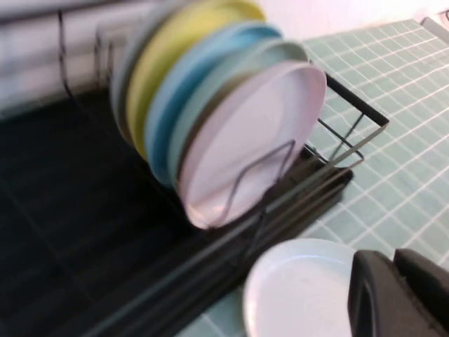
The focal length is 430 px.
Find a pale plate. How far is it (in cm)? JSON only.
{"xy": [271, 110], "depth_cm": 41.7}
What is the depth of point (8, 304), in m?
0.360
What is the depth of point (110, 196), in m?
0.459
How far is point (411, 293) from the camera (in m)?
0.090
